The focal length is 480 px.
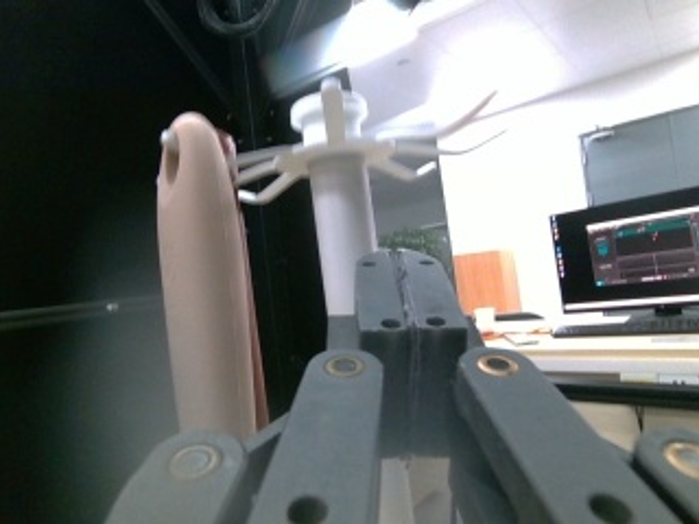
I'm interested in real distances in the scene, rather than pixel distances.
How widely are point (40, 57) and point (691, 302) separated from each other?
1877mm

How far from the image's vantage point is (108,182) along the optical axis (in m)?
1.257

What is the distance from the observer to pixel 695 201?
4.480 feet

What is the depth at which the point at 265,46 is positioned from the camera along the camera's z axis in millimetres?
1546

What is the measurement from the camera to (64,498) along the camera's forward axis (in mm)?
1113

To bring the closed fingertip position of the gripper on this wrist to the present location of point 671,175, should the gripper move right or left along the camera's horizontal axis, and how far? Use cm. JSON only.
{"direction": "right", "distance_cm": 232.6}

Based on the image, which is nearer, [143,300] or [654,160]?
[143,300]

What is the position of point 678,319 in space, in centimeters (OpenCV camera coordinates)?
(96.3, 16.9, 137.4)

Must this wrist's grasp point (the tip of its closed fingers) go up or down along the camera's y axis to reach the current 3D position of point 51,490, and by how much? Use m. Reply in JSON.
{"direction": "down", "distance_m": 0.521}

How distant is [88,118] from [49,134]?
11.0 centimetres

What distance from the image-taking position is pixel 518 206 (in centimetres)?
398.6

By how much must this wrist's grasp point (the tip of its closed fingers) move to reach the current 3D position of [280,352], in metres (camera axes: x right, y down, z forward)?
(-0.223, 0.272, 1.359)

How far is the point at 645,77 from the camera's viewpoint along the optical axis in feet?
11.536

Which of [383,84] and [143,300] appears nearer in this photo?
[143,300]

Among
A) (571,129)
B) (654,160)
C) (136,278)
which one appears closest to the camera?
(136,278)

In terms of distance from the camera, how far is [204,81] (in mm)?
1496

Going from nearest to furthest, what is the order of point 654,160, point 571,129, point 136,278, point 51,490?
1. point 51,490
2. point 136,278
3. point 654,160
4. point 571,129

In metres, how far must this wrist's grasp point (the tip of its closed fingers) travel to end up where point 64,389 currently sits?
1.268

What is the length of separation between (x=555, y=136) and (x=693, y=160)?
967 mm

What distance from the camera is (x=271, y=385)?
4.838 ft

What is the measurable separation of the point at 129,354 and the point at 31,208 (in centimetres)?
43.3

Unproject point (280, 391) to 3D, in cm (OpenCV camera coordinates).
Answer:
(-21.4, 40.4, 147.3)

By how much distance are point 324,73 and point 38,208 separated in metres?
0.863

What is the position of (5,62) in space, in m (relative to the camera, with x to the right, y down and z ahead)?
(-0.795, -0.462, 1.090)

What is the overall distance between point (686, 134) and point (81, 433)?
157.64 inches

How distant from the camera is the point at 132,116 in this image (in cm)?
131.7
